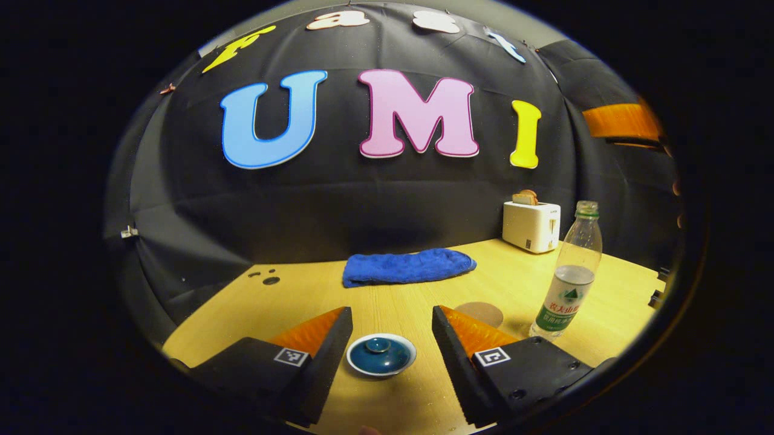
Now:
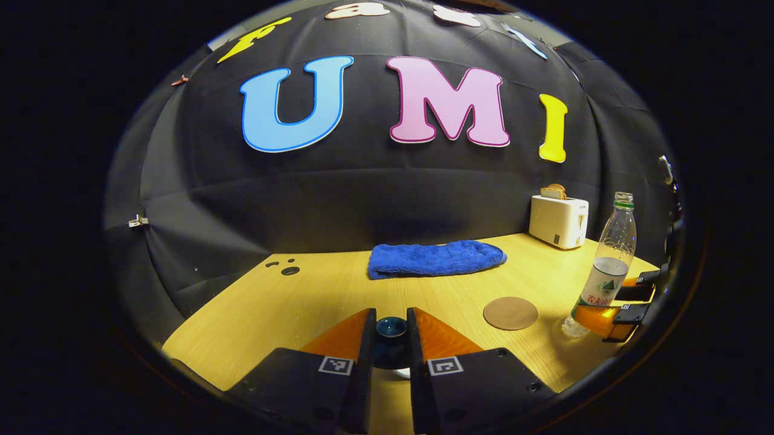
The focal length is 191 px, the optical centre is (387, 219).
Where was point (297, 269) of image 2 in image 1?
[278, 279]
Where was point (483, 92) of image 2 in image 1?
[453, 103]
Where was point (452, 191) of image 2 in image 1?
[421, 201]
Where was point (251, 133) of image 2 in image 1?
[230, 149]
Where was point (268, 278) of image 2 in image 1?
[251, 288]
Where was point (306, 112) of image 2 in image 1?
[281, 128]
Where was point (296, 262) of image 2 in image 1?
[277, 272]
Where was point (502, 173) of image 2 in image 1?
[471, 182]
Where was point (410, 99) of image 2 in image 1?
[380, 113]
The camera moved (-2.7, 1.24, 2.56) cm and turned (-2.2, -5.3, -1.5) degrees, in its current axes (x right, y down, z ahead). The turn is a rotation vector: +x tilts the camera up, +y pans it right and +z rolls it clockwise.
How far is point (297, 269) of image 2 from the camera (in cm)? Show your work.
In image 1: (278, 279)
Lens distortion: too large to triangulate
Depth ≈ 45.8 cm
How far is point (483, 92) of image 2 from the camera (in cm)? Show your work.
In image 1: (453, 103)
Lens distortion: too large to triangulate
Depth ≈ 35.4 cm
